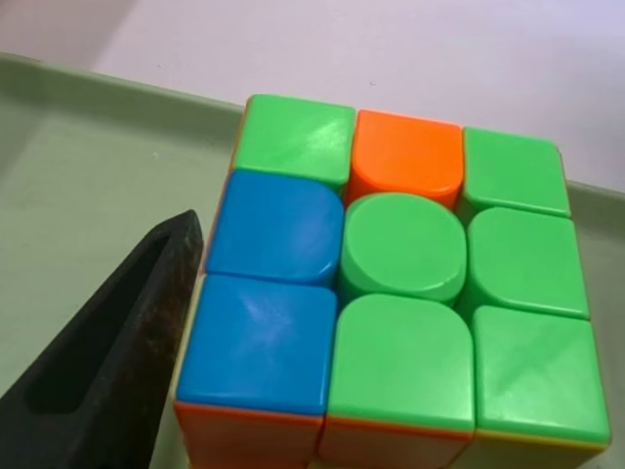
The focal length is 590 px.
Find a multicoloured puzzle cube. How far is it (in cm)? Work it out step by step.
Location: (391, 397)
Edge pixels: (199, 286), (595, 357)
Span in pixels = sqrt((595 - 199)**2 + (357 - 286)**2) = 402 px
Physical span ~ 5.5 cm
Depth = focal length * physical span / span in pixels = 590 * 5.5 / 402 = 8.1 cm
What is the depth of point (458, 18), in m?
0.230
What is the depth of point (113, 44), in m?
0.190
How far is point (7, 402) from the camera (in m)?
0.073
